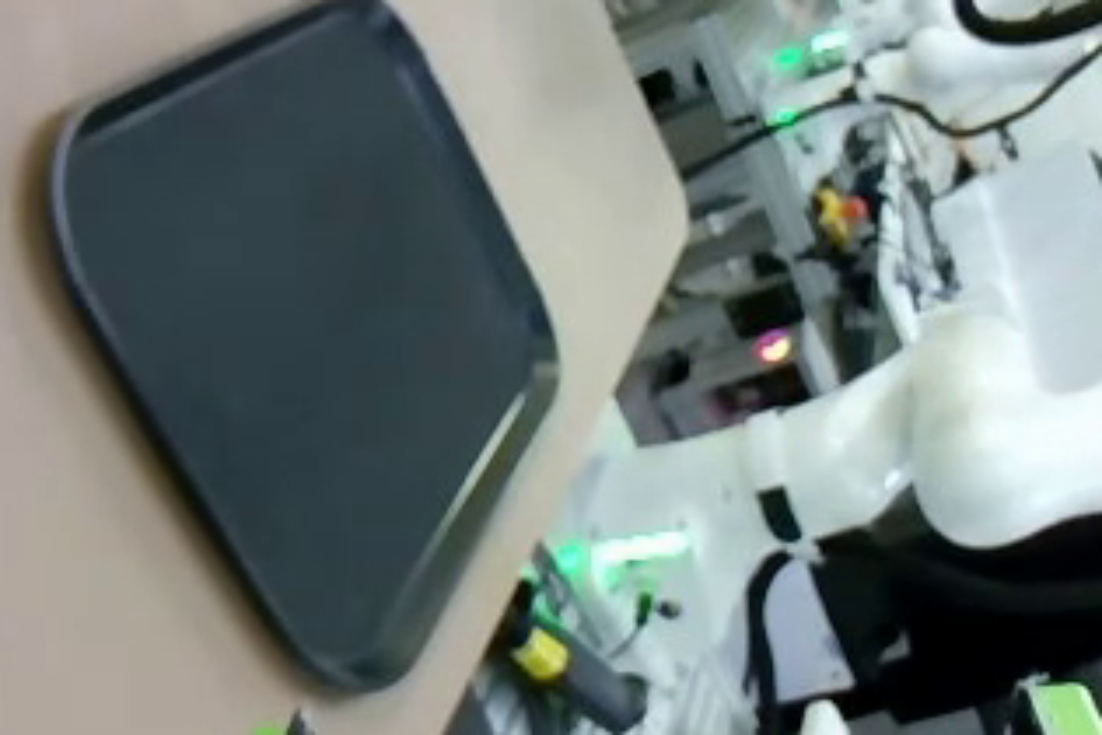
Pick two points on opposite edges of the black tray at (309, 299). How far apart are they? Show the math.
True span ~ 26.3 cm
Opposite edges: (190, 62), (454, 591)
Apparent span = sqrt((454 - 190)**2 + (591 - 62)**2) = 591 px
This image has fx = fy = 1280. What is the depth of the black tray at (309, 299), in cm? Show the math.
Distance = focal length * true span / apparent span = 1280 * 26.3 / 591 = 57.0 cm
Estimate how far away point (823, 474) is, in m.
0.991
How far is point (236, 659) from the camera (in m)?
0.445
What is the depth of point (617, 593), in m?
1.025
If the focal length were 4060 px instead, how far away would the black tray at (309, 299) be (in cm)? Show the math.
Distance = focal length * true span / apparent span = 4060 * 26.3 / 591 = 180.7 cm
